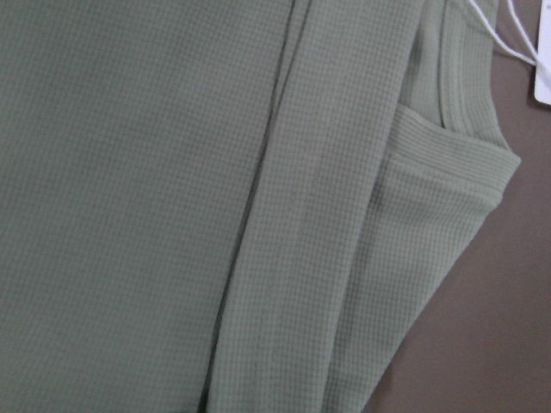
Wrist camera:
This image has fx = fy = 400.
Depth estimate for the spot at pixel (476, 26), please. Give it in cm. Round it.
18 centimeters

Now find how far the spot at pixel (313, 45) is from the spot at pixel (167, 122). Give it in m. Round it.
0.06 meters

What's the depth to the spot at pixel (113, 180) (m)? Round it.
0.14 meters

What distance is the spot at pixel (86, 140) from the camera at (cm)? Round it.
14 centimeters

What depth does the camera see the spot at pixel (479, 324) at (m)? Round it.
0.17 meters

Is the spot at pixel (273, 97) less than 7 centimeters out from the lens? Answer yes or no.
no

